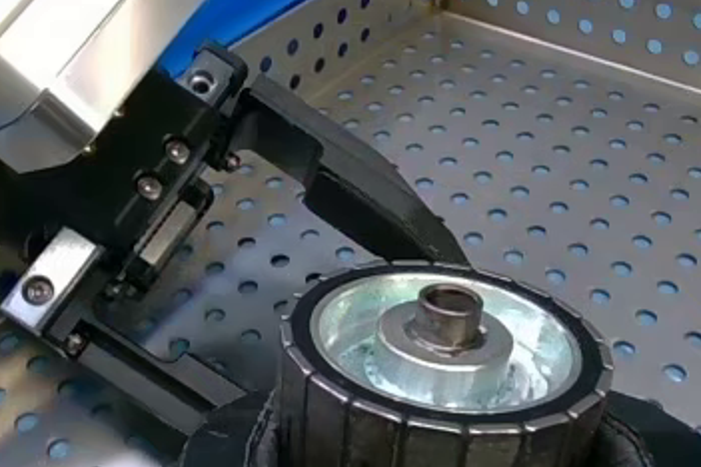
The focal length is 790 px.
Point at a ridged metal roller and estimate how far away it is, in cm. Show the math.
Pixel: (442, 386)
Edges: (280, 423), (598, 423)
Size in the image = 598 - 280 = 318 px
Real size ≈ 3.3 cm
Distance from the camera = focal length × real size / size in the image = 790 × 3.3 / 318 = 8.2 cm
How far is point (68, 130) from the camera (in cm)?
11.9
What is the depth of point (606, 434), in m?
0.085
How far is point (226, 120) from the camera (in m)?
0.192
